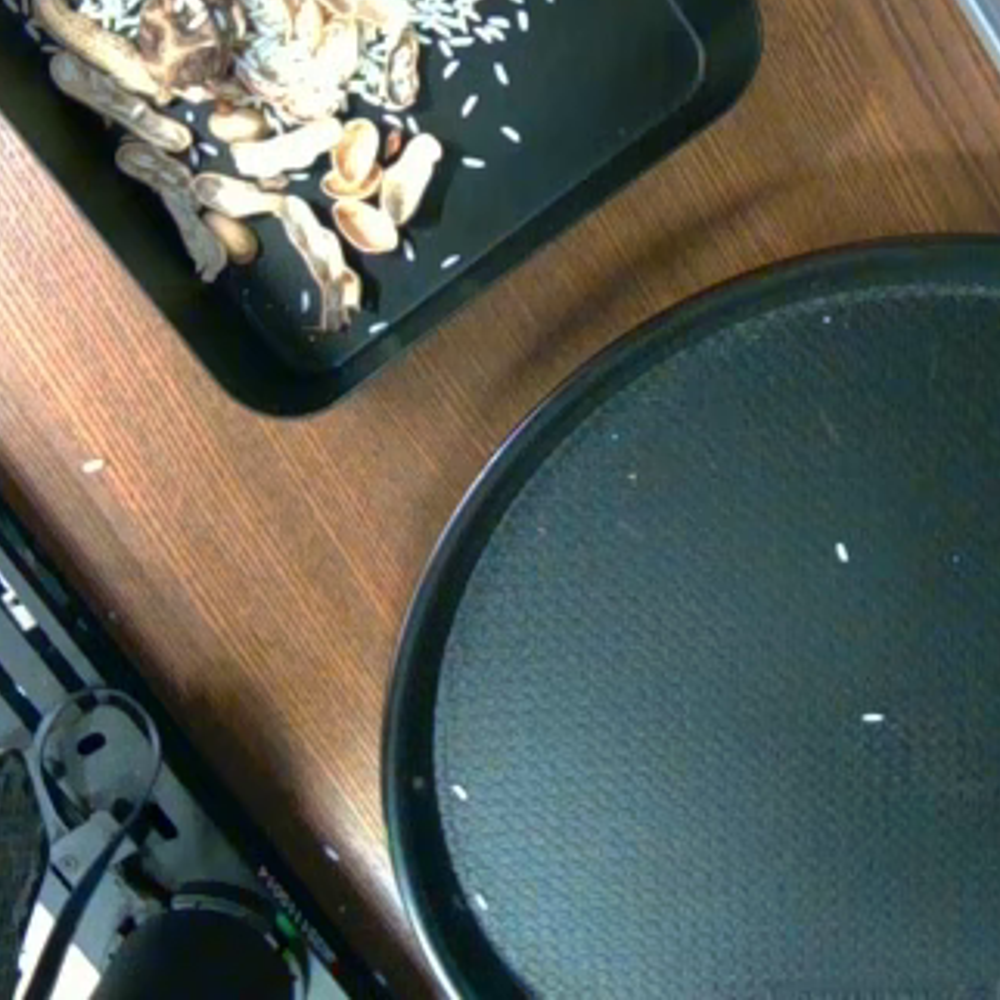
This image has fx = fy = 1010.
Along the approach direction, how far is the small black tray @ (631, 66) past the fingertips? ~268 millimetres
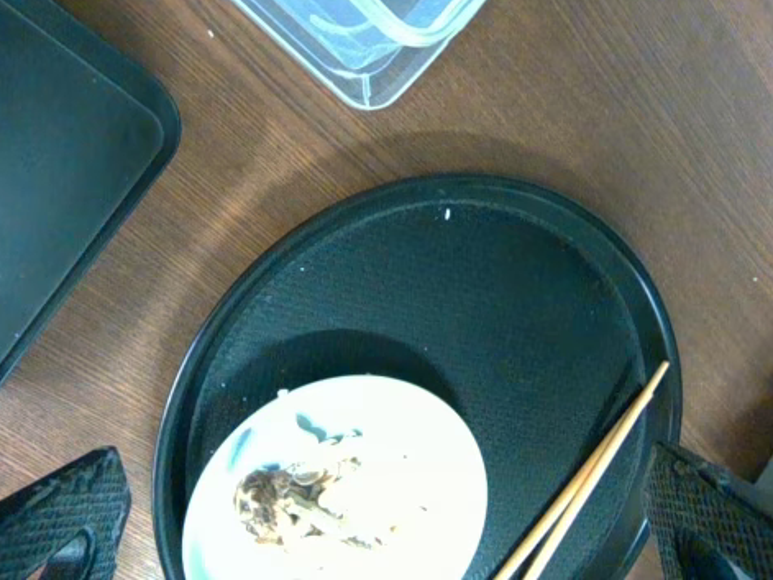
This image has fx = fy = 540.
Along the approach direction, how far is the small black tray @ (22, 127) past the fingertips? ~193 millimetres
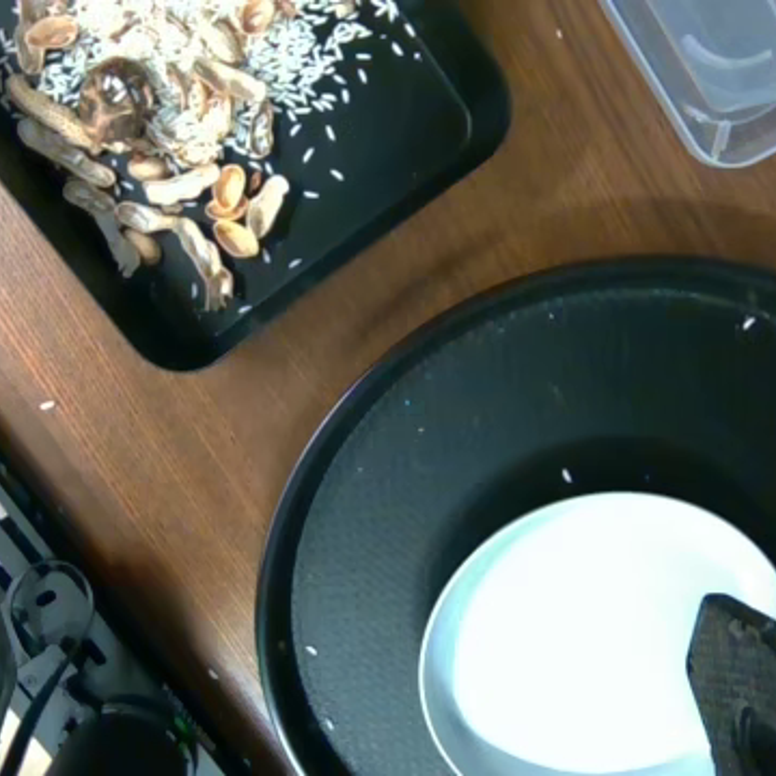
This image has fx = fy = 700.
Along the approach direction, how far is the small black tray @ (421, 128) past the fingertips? ~267 millimetres
